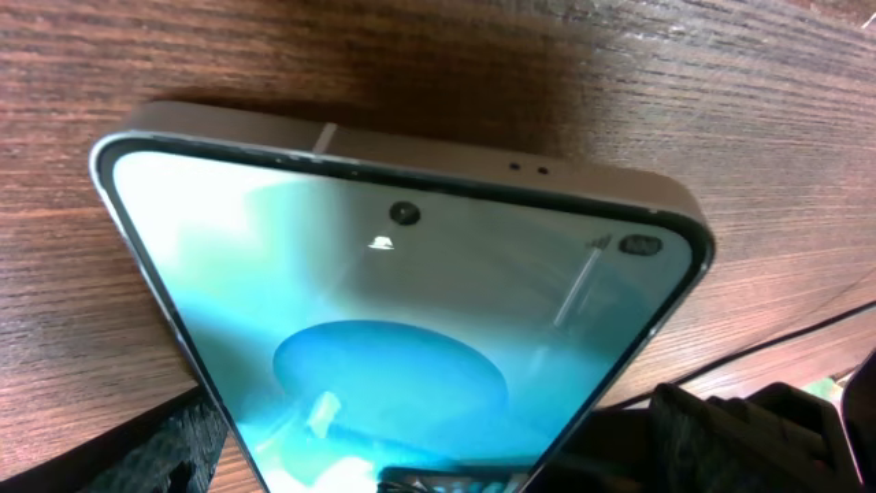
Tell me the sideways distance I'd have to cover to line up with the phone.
0.2 cm to the left

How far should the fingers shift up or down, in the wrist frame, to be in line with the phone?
3.9 cm up

